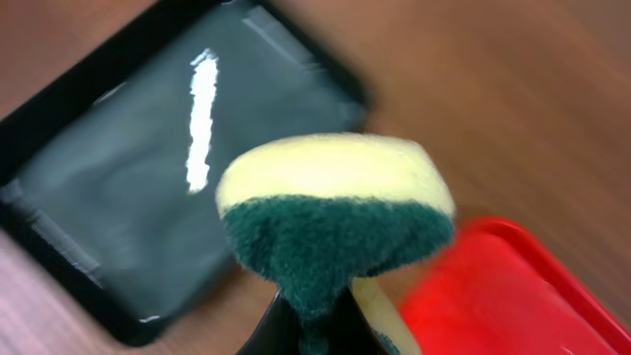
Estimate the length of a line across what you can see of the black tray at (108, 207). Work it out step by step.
Physical size: about 28.4 cm
Edge pixels: (45, 267), (285, 18)
Size in pixels = sqrt((285 - 45)^2 + (267 - 18)^2) = 346 px
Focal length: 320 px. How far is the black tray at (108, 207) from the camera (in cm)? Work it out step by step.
Distance from the camera = focal length * physical size / size in pixels = 320 * 28.4 / 346 = 26.3 cm
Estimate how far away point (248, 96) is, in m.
0.289
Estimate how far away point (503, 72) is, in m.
0.335
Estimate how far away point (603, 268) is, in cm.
31.2
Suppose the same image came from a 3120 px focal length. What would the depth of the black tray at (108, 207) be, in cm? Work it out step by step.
Distance from the camera = focal length * physical size / size in pixels = 3120 * 28.4 / 346 = 256.1 cm
